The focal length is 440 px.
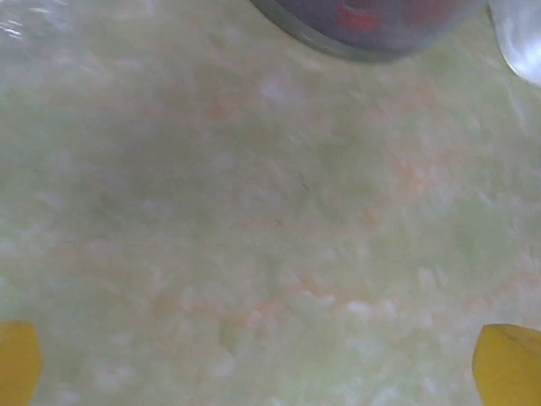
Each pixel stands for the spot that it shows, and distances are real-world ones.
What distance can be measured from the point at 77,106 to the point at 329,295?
0.183 m

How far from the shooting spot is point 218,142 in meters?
0.265

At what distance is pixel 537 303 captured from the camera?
0.334 metres

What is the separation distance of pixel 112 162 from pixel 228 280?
92 mm

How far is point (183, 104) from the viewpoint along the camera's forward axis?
10.30 inches

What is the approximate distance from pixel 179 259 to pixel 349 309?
0.109 metres

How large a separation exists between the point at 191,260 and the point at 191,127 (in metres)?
0.079

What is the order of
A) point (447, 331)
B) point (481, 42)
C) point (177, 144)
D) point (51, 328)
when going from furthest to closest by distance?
1. point (481, 42)
2. point (447, 331)
3. point (177, 144)
4. point (51, 328)

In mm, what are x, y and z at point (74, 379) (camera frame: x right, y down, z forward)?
(-94, 84, 207)

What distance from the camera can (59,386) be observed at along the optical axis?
0.204m

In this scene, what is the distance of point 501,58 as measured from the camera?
39.0cm

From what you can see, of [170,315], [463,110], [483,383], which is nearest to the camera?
[483,383]

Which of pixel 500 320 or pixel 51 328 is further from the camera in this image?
pixel 500 320

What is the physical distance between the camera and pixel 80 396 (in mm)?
207

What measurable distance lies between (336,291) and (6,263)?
0.182m

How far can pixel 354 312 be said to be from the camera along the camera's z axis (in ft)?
0.899

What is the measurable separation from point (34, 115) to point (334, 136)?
18.5 cm

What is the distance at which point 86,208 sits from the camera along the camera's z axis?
0.227 m

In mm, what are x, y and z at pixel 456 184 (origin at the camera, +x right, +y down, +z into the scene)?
(139, -14, 332)

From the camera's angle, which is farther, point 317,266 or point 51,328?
point 317,266

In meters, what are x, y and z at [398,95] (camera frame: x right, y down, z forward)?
(0.097, -0.082, 0.332)

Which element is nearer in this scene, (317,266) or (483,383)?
(483,383)

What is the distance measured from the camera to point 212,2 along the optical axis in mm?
286
